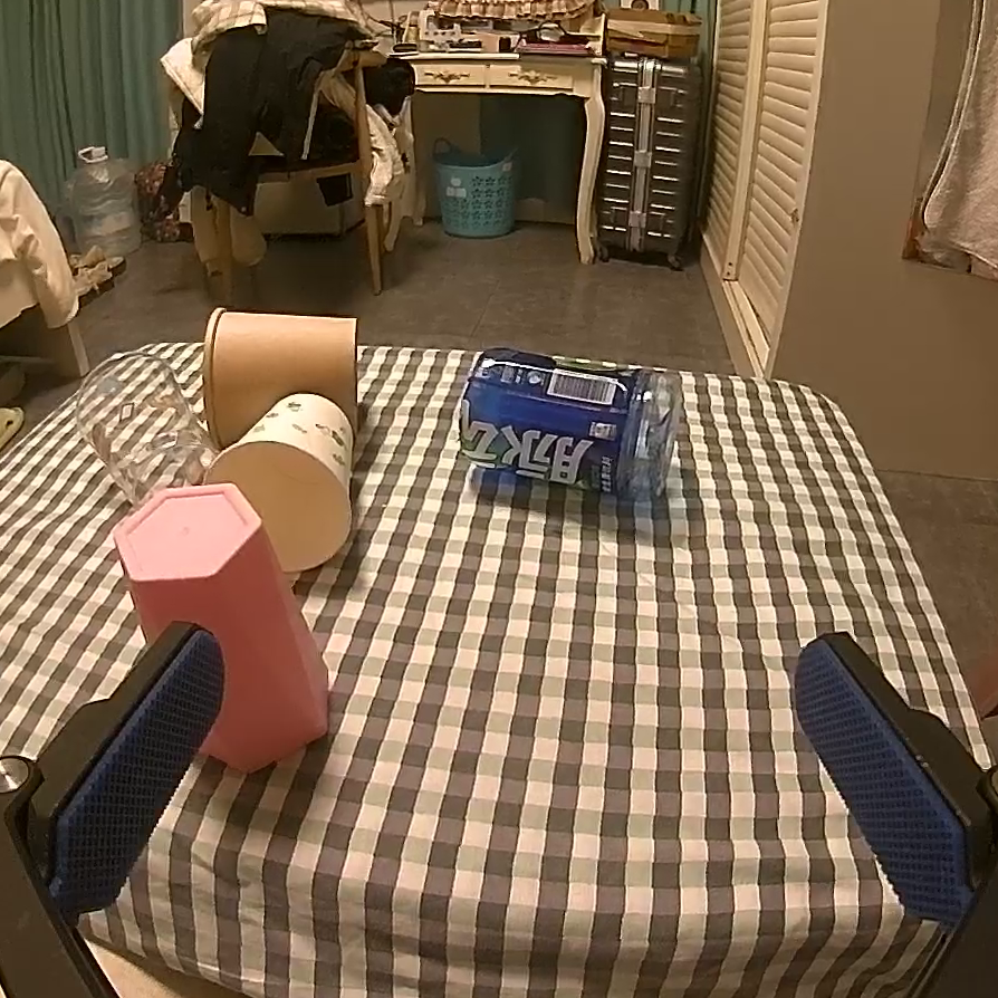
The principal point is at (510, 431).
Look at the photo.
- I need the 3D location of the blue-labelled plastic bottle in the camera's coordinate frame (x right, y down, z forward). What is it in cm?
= 2.5, -0.5, 34.2
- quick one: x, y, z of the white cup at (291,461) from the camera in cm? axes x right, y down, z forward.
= -9.8, 1.3, 29.4
